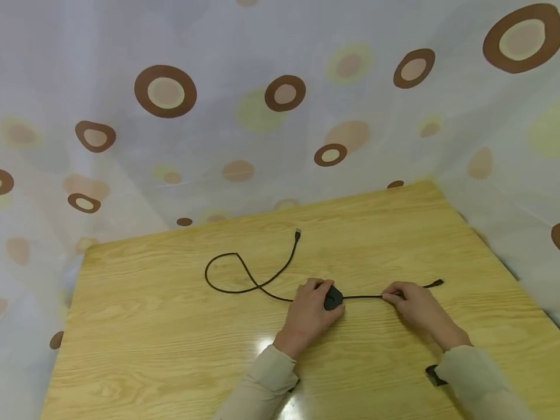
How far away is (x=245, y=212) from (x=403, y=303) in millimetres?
433

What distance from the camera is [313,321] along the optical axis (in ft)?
1.690

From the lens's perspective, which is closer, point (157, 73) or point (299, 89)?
point (157, 73)

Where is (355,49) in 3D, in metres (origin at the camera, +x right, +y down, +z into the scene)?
(0.120, -0.292, 0.498)

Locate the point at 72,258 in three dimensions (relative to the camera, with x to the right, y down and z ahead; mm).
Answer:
(-556, 144, 706)

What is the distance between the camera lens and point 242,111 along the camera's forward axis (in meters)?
0.531

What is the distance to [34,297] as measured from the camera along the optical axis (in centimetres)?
56.9

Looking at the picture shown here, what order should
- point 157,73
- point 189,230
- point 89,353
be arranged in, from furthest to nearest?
1. point 189,230
2. point 89,353
3. point 157,73

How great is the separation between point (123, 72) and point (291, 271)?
0.545 meters

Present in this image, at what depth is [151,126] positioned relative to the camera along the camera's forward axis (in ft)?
1.670

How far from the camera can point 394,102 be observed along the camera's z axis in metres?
0.594

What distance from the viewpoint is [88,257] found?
747mm

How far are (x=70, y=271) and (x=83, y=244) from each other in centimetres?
8.8

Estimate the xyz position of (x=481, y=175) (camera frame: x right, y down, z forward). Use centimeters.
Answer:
(40.9, -8.0, 65.8)

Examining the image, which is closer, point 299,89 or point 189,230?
point 299,89

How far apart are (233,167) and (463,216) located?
555 millimetres

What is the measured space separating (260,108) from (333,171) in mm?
278

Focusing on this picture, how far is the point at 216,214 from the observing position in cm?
77.8

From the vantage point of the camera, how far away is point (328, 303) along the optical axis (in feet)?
1.935

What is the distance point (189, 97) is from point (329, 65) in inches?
9.64

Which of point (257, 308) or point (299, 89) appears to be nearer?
point (299, 89)

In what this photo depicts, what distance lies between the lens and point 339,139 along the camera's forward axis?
2.139 ft

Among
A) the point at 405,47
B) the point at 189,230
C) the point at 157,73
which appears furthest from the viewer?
the point at 189,230
